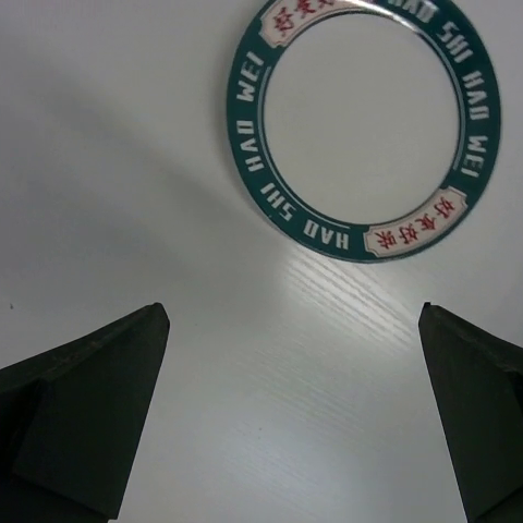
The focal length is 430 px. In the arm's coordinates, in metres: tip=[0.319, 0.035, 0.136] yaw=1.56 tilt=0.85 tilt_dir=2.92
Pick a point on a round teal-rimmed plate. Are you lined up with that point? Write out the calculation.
Round teal-rimmed plate: pixel (442, 27)
Where the gripper would land if lowered straight down: (251, 282)
Gap right in the picture: about 0.124 m
Gap up in the picture: about 0.166 m
Picture right, in the arm's axes = (cos(yaw), sin(yaw)) = (cos(1.56), sin(1.56)) = (0.011, 1.000)
Picture up, in the arm's axes = (-sin(yaw), cos(yaw)) = (-1.000, 0.011)
Move = gap right * picture right + gap up * picture up = 0.124 * (0.011, 1.000) + 0.166 * (-1.000, 0.011) = (-0.165, 0.126) m
Goal = tip + move = (0.319, 0.035) + (-0.165, 0.126) = (0.154, 0.161) m
Distance to move = sqrt((-0.165)^2 + 0.126^2) = 0.208 m
Lined up (within 0.02 m)? 0.208 >= 0.02, so no
